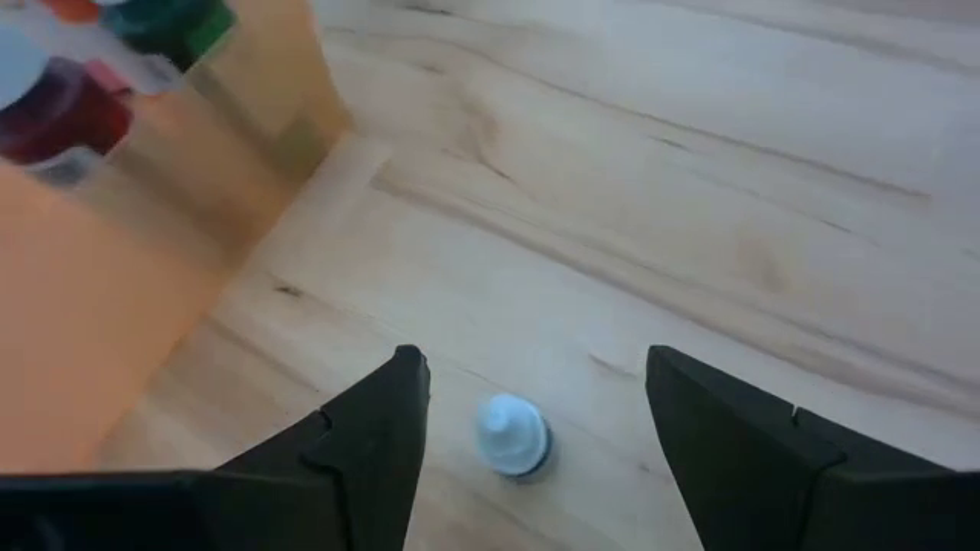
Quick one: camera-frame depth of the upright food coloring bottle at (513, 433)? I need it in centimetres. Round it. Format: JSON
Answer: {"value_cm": 11}
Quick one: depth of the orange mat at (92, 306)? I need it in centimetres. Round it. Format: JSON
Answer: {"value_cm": 15}
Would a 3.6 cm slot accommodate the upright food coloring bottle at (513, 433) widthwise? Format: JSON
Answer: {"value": true}
